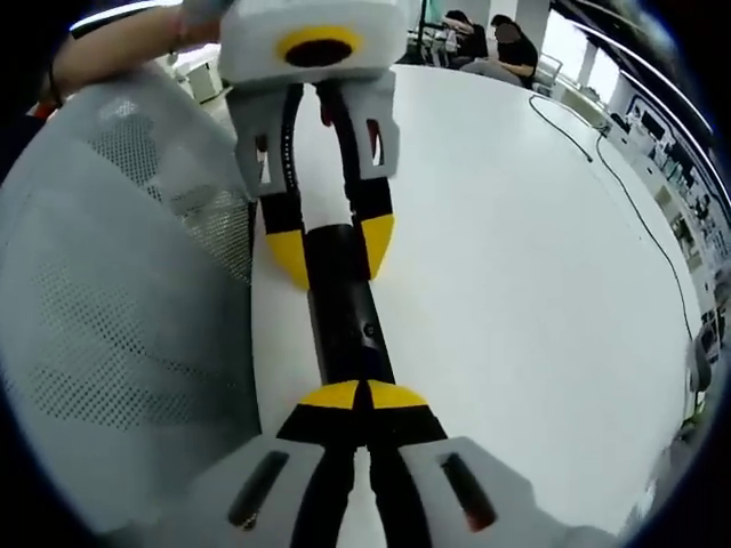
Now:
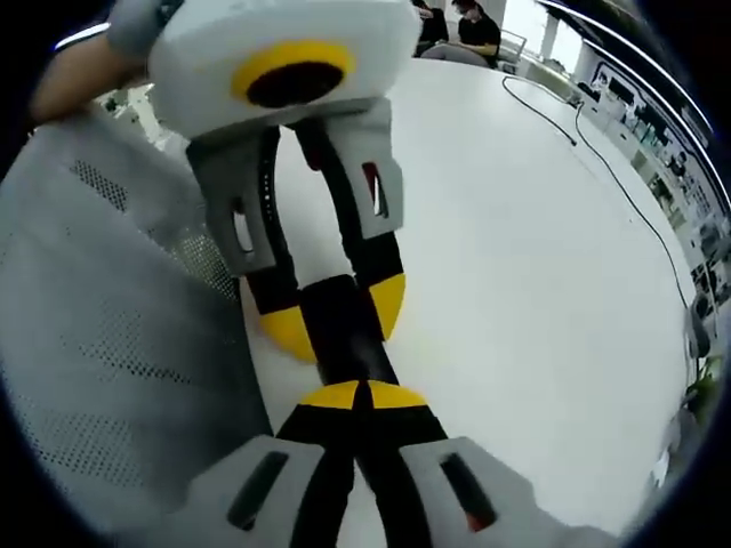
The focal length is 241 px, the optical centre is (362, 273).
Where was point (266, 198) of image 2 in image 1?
[286, 138]
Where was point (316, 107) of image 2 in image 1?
[334, 71]
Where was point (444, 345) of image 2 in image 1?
[426, 301]
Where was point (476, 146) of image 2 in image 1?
[491, 147]
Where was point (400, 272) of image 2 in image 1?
[390, 213]
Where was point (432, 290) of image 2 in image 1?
[422, 251]
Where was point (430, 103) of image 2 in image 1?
[455, 107]
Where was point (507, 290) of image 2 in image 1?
[498, 266]
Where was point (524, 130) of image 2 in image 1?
[544, 143]
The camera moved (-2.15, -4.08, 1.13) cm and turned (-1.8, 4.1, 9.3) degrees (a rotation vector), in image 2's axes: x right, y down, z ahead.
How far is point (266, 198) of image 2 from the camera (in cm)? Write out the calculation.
Same point in image 1: (286, 138)
Lens distortion: too large to triangulate
Depth ≈ 9.7 cm
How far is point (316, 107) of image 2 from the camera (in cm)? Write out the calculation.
Same point in image 1: (334, 71)
Lens distortion: too large to triangulate
Depth ≈ 7.2 cm
